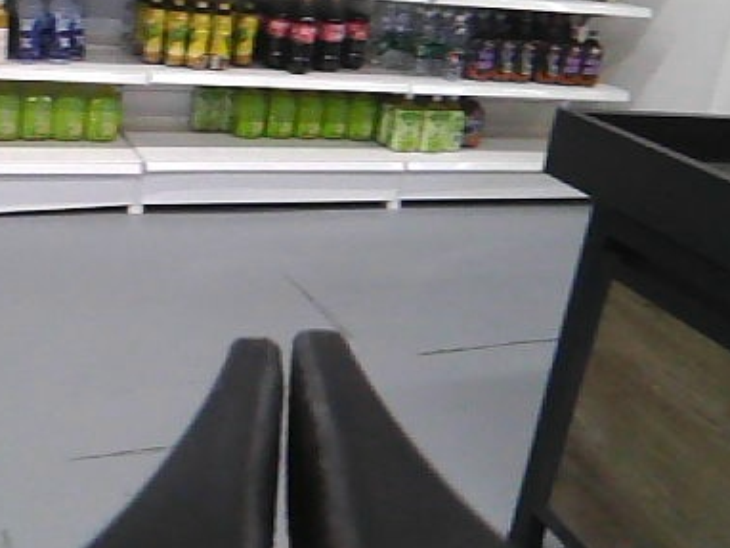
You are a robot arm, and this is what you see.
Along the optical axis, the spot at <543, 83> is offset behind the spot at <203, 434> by 3.26 meters.
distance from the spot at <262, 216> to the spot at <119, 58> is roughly 0.66 meters
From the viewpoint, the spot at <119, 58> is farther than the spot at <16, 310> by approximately 0.68 meters.
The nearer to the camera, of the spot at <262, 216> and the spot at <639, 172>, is the spot at <639, 172>.
